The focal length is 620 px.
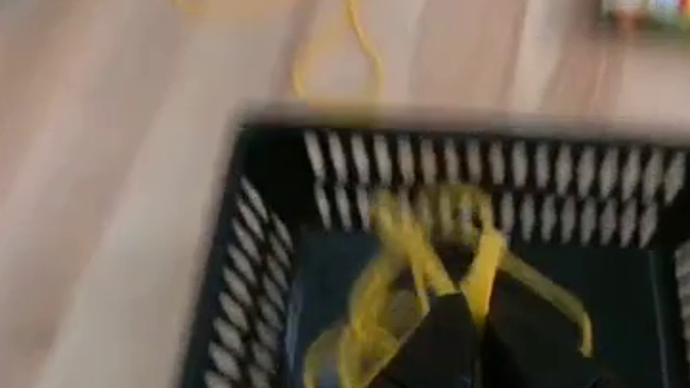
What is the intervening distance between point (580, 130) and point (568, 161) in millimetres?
11

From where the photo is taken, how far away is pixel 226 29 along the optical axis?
0.903ft

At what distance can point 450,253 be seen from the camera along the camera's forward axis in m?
0.21

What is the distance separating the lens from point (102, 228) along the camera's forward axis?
0.24 m

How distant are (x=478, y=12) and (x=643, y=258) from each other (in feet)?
0.42

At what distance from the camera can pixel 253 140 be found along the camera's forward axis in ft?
0.61

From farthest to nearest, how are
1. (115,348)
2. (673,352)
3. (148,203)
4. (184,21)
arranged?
(184,21)
(148,203)
(115,348)
(673,352)

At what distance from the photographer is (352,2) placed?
0.28m

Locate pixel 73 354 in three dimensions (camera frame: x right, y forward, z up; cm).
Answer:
(-8.8, 21.5, -5.3)

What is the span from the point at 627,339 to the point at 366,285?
0.09 meters

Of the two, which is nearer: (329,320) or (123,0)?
(329,320)

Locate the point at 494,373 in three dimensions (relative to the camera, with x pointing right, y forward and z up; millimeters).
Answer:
(21, 84, -25)

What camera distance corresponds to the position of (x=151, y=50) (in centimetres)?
27.3

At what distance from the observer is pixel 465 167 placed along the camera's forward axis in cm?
18.8

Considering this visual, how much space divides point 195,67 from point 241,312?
126mm

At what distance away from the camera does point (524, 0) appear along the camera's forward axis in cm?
27.1

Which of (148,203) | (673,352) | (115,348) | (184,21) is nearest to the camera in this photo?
(673,352)

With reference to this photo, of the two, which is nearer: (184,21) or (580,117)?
(580,117)

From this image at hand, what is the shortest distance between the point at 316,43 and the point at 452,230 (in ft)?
0.35

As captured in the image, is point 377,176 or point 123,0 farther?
point 123,0

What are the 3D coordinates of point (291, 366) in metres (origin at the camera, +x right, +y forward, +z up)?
(-0.017, 0.202, -0.055)

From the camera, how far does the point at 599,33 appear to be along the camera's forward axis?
259mm

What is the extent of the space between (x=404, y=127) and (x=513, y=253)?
65 mm
